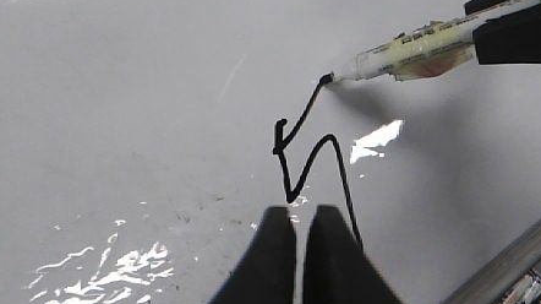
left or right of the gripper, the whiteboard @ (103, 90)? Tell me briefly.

The answer is left.

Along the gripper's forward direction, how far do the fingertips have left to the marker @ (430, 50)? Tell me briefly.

7.9 in from the fingertips.

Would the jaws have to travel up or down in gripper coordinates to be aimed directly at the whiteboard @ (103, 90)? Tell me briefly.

Move the gripper down.

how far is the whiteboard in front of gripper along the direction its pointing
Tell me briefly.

The whiteboard: 6.0 in.

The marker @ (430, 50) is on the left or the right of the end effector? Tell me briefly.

Should be right.

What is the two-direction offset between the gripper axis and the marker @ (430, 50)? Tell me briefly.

Move the gripper 2.7 in right and 1.0 in down.

